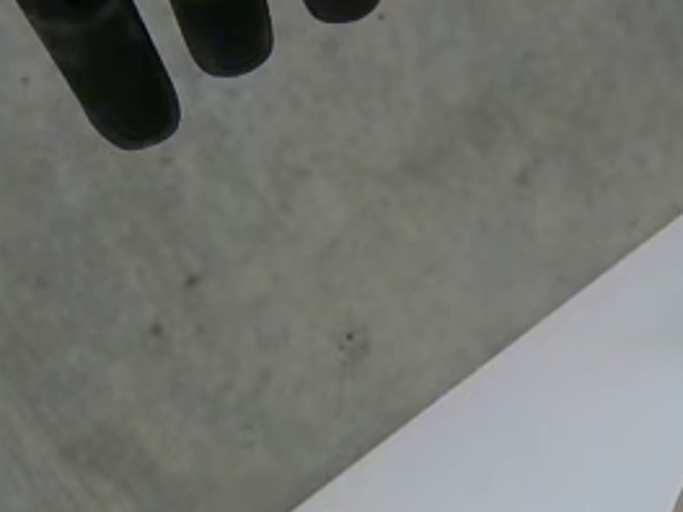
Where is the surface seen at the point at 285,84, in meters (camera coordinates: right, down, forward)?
(-0.035, -0.116, 0.736)

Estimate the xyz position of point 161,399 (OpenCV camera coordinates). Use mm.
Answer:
(-113, 94, 679)

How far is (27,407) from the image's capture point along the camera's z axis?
64.5cm

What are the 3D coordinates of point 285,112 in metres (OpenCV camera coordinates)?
(-0.035, -0.097, 0.734)

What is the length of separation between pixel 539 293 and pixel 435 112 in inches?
6.51

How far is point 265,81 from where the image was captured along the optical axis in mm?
729

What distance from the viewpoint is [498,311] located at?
796 mm

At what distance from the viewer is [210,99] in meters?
0.71

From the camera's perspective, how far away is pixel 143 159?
68.9 centimetres

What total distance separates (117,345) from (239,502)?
0.13 metres

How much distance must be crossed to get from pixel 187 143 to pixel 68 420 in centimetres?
19.2

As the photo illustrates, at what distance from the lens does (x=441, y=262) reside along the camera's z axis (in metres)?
0.78

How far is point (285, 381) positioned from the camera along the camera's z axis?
716mm

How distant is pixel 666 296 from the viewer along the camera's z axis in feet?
2.31

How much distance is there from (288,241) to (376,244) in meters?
0.07

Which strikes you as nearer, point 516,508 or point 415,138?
point 516,508

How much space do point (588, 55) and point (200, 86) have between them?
1.102 ft

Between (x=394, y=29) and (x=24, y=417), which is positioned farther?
(x=394, y=29)

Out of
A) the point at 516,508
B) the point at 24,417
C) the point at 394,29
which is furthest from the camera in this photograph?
the point at 394,29

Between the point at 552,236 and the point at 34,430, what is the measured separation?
41.5 cm

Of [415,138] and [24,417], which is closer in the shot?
[24,417]

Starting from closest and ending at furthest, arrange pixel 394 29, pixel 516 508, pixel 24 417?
pixel 516 508 → pixel 24 417 → pixel 394 29

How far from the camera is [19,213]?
2.147 feet
